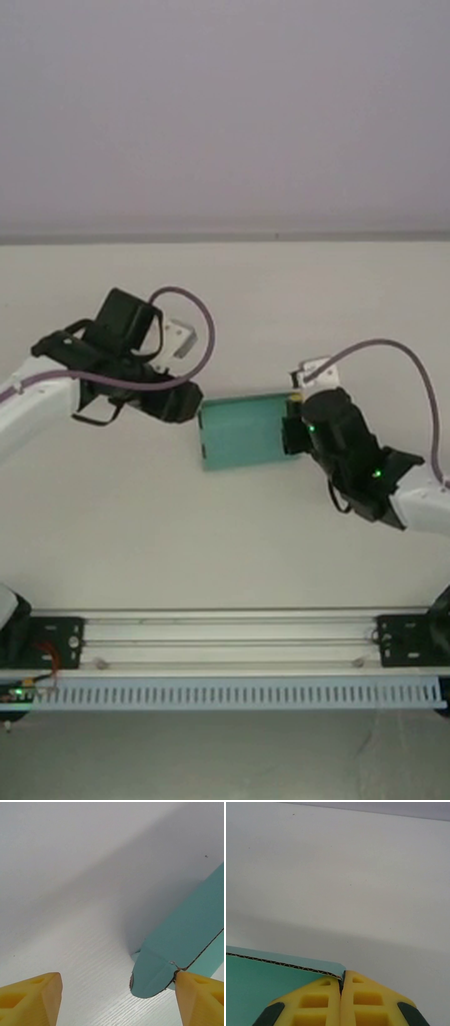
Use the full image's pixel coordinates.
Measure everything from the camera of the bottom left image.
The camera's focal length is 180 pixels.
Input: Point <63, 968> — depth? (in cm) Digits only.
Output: 20.9
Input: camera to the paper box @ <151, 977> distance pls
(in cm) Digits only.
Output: 11.7
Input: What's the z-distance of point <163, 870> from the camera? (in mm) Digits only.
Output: 245
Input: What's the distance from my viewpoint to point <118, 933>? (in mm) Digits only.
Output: 226
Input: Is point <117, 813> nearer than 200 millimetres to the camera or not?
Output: no
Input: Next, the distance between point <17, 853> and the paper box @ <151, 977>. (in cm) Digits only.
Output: 19.6
